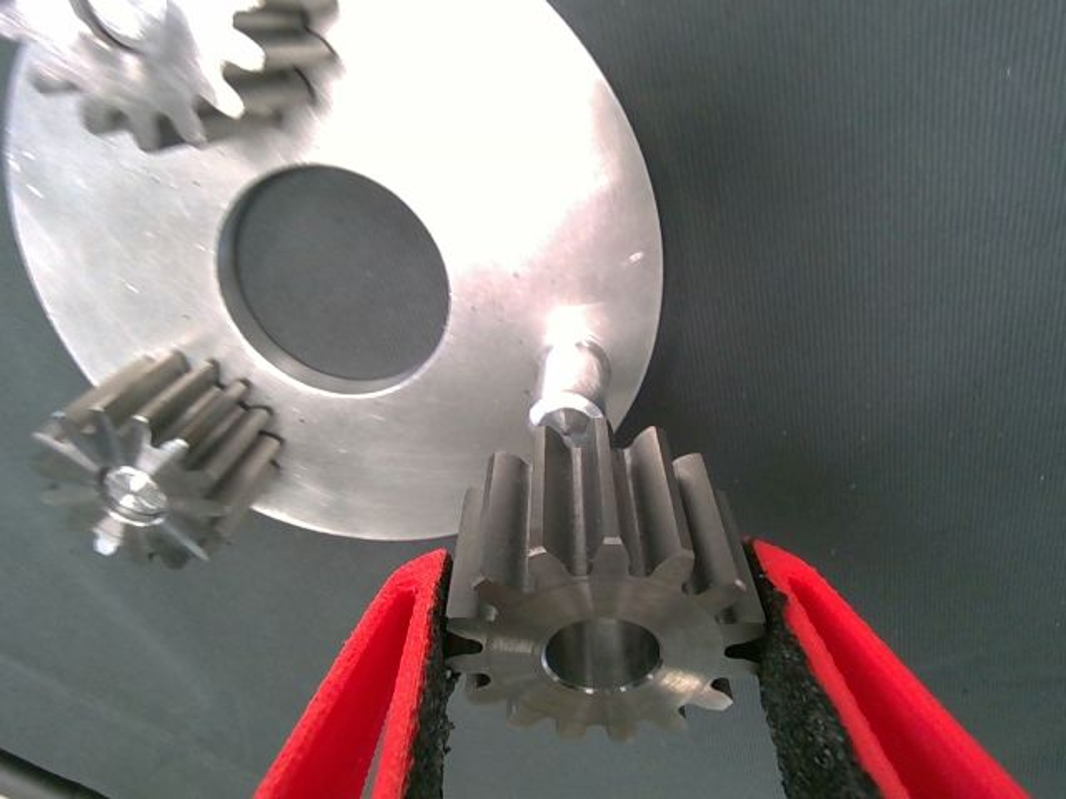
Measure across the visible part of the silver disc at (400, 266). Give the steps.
Physical span ≈ 13.1 cm
Endpoints: (52, 320), (658, 227)
Span in the image = sqrt((658 - 52)^2 + (320 - 227)^2) = 613 px
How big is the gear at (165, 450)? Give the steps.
Physical span ≈ 4.0 cm
Endpoints: (92, 529), (227, 384)
Span in the image = sqrt((227 - 92)^2 + (529 - 384)^2) = 198 px
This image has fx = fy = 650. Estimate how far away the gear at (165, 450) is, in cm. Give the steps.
Depth = focal length * physical span / span in the image = 650 * 4.0 / 198 = 13.1 cm
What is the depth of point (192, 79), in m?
0.09
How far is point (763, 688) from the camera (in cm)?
8.6
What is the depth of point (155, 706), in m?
0.22
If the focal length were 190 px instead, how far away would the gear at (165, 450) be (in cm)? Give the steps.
Depth = focal length * physical span / span in the image = 190 * 4.0 / 198 = 3.8 cm
